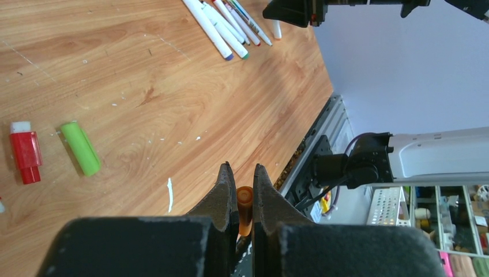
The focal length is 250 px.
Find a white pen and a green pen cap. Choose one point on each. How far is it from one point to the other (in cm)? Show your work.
White pen: at (225, 49), depth: about 33.0 cm
Green pen cap: at (75, 135), depth: about 18.4 cm
Difference across the image: about 15.3 cm
Depth difference = 33.0 - 18.4 = 14.6 cm
Straight-line distance = sqrt(difference across the image^2 + depth difference^2) = sqrt(15.3^2 + 14.6^2) = 21.1 cm
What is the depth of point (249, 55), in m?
0.388
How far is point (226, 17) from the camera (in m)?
0.349
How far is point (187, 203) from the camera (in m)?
0.263
